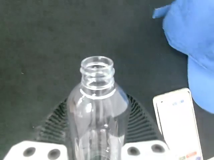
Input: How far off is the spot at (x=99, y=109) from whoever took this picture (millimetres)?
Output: 105 millimetres.
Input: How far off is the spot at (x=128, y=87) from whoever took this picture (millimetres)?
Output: 260 millimetres.
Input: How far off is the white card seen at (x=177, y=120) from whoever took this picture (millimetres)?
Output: 275 millimetres.
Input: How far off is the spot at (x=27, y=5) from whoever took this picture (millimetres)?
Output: 222 millimetres.
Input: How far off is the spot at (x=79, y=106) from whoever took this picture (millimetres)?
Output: 107 millimetres.
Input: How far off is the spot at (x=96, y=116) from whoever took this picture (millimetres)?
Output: 105 millimetres.
